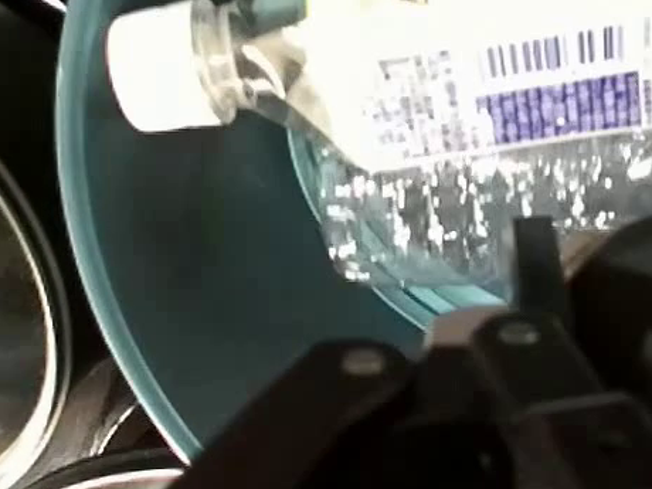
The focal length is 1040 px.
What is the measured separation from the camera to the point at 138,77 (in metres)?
0.25

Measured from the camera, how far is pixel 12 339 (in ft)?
1.14

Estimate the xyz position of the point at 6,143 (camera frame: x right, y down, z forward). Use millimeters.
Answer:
(-94, -31, 332)

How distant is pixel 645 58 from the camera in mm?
217

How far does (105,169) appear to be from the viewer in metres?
0.29

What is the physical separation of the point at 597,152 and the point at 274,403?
139mm

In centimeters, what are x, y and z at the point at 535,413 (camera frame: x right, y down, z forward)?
(2.1, 1.7, 10.3)

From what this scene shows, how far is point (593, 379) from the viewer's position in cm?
11.6

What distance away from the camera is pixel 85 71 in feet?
0.89

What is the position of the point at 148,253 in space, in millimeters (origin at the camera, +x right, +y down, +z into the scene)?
(-49, 2, 309)

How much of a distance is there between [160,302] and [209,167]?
1.73 inches

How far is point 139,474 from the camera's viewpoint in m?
0.40

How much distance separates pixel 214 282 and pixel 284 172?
0.04m

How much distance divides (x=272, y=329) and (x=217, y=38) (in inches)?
4.88

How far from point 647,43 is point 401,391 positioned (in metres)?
0.13

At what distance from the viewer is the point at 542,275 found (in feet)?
0.48

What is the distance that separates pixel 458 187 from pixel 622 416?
14.3 centimetres

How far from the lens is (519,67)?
221mm
